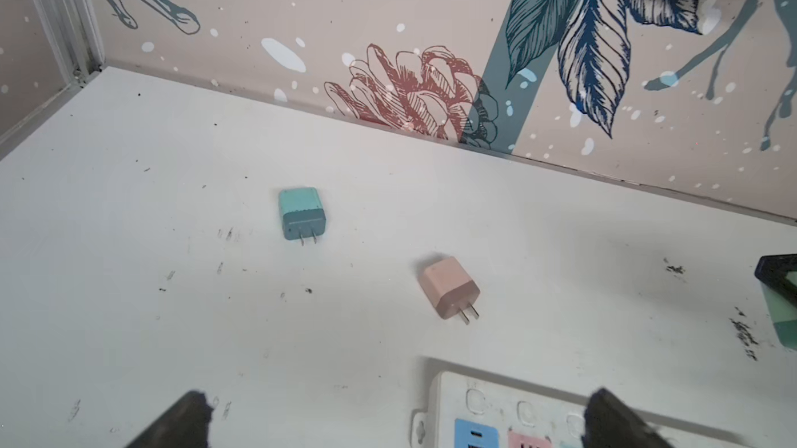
A box must be placed so both the pink plug at (451, 291) and the teal plug at (299, 203) are to its left in the image. Which one should it sit just beside, the pink plug at (451, 291) or the teal plug at (299, 203)?
The pink plug

Which way, right or left in the camera's view, would the white power strip at (497, 438) move if kicked on the side turned away from the teal plug at (299, 203)?
Left

If the image gets a direction arrow showing which way the pink plug at (451, 291) must move to reach the gripper, does it point left or right?
Left

If a tool sits on the left side of the white power strip at (497, 438) in the camera's view and pushes it sideways, will the white power strip at (497, 438) move away from the gripper?
Yes

